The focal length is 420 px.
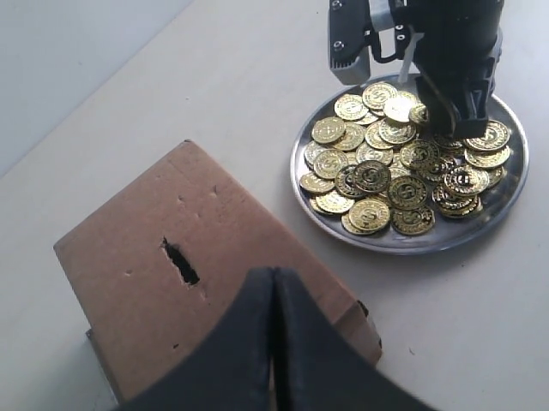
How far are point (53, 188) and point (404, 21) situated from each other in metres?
0.437

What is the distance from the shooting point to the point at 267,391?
6.4cm

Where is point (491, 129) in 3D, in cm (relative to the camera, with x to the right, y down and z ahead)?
(19.1, -5.0, 37.1)

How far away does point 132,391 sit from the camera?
0.787ft

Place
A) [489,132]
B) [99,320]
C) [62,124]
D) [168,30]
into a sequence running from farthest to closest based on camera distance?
[168,30]
[62,124]
[489,132]
[99,320]

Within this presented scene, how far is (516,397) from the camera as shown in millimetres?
272

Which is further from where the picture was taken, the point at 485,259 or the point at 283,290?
the point at 485,259

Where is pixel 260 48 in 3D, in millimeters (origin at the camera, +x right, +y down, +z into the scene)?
(-16, -178, 544)

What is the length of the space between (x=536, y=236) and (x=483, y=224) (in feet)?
0.121

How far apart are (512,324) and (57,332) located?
38.8cm

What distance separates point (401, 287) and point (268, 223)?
130mm

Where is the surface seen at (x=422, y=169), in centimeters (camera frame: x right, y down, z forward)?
(13.3, -1.5, 37.4)

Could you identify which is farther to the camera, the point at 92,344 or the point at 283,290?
the point at 92,344

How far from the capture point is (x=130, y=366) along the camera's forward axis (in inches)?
9.76

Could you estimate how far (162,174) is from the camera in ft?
1.065

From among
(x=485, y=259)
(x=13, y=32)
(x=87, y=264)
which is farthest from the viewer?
(x=13, y=32)

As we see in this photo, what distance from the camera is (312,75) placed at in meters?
0.488

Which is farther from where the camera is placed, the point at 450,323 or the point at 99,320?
the point at 450,323

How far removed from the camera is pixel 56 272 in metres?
0.444

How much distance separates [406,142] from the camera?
392mm

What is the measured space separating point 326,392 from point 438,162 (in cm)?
34.4

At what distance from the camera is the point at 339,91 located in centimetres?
46.3

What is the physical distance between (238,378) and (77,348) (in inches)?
15.11
